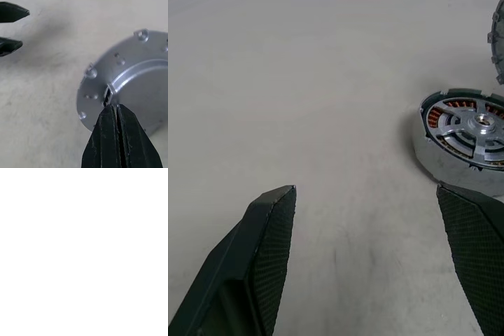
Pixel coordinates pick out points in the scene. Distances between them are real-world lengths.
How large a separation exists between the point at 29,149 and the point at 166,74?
6.63 inches

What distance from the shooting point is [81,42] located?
0.27 m

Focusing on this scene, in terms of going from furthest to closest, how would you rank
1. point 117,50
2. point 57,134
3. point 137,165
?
point 57,134 > point 117,50 > point 137,165

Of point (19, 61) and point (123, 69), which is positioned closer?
point (123, 69)

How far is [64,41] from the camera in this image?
279 millimetres

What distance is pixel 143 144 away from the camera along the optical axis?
0.220 ft

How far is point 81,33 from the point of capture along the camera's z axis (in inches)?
10.85

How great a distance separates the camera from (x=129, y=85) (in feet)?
0.33

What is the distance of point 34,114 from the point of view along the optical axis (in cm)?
22.9

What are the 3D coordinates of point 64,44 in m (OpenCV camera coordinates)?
(-0.029, -0.058, 0.275)

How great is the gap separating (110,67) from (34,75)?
18.2cm

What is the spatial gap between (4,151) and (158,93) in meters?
0.19

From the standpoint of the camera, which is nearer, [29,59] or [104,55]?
[104,55]

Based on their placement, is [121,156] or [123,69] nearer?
[121,156]

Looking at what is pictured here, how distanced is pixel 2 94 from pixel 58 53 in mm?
99

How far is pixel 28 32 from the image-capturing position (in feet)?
1.06

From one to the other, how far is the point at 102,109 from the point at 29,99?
0.15 meters

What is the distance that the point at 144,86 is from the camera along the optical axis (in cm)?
10.6

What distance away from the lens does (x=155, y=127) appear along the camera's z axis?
155mm

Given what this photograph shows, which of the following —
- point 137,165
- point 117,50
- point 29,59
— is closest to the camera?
point 137,165

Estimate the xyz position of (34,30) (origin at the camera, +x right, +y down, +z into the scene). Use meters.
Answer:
(-0.084, -0.091, 0.319)

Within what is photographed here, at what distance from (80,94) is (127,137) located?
0.148ft

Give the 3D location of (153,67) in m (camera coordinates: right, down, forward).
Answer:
(0.039, -0.009, 0.100)
